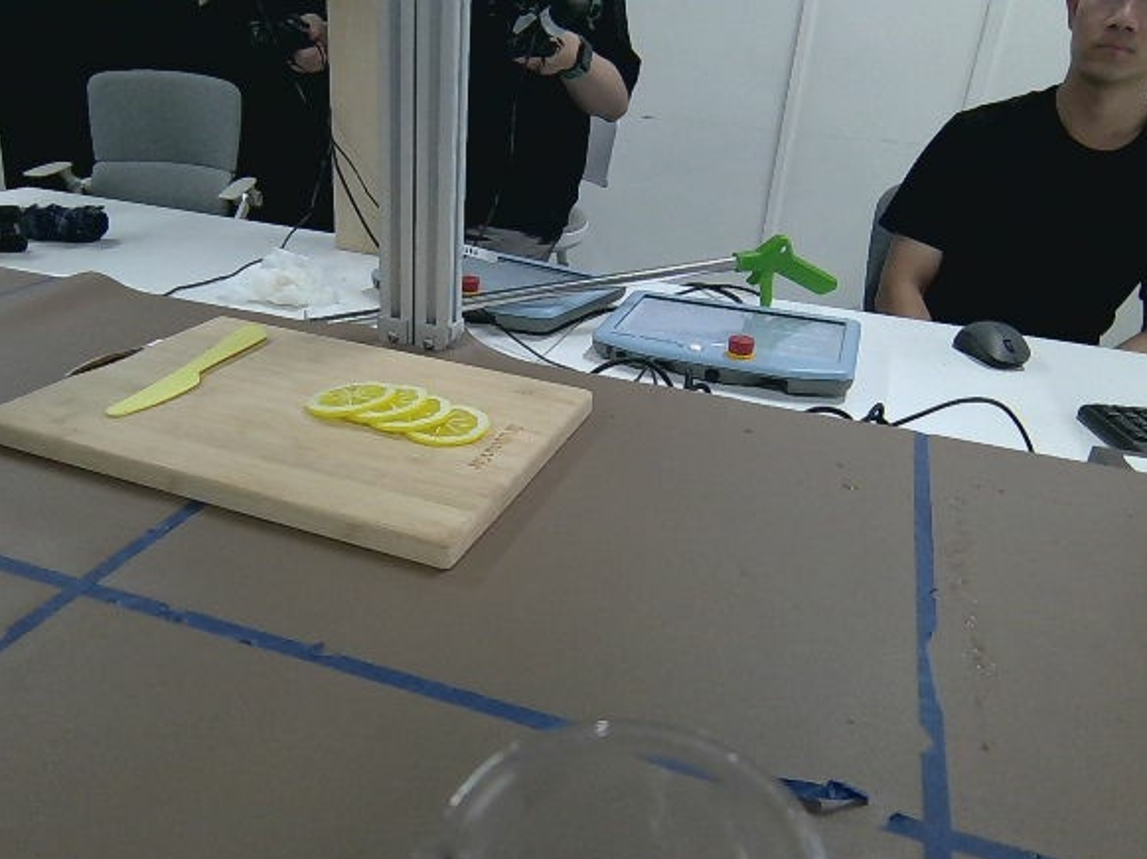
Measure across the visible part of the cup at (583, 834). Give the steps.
True size ≈ 13.8 cm
Endpoints: (441, 834), (814, 834)
Size in the image = 814 - 441 = 373 px
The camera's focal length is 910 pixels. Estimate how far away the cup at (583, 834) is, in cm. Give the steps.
Depth = focal length × true size / size in the image = 910 × 13.8 / 373 = 33.7 cm
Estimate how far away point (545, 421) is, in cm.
61.3
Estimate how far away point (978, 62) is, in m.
2.176
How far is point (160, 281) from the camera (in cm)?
124.5
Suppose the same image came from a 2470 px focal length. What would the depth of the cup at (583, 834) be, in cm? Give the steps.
Depth = focal length × true size / size in the image = 2470 × 13.8 / 373 = 91.4 cm
